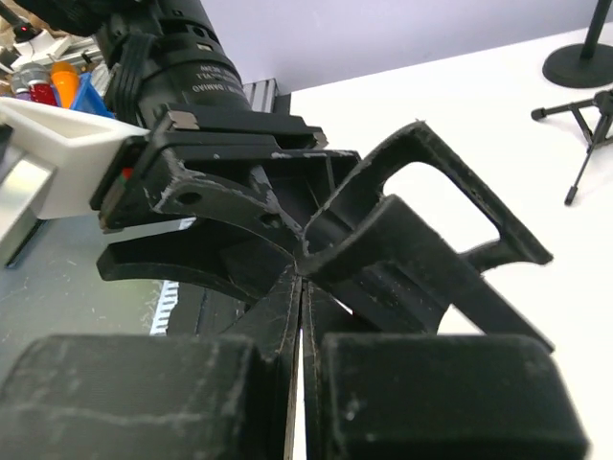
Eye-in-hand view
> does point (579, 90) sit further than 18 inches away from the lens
yes
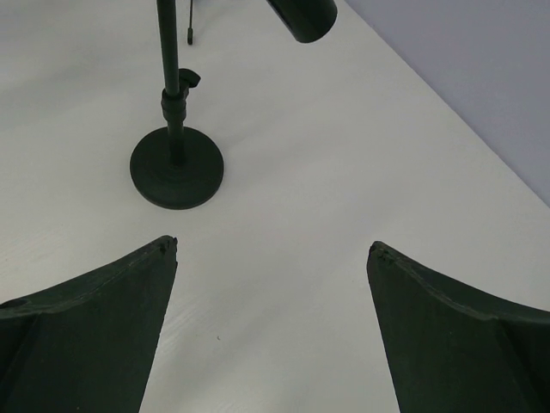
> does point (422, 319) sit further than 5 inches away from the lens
no
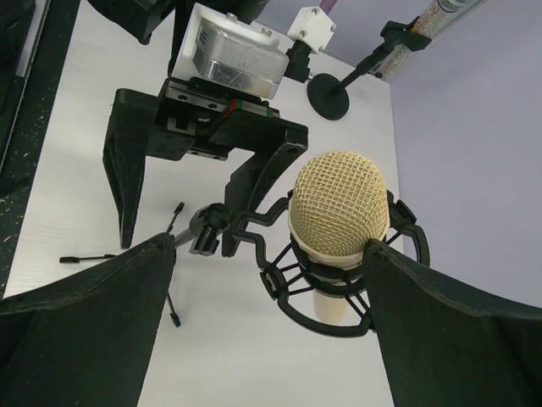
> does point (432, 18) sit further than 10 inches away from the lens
yes
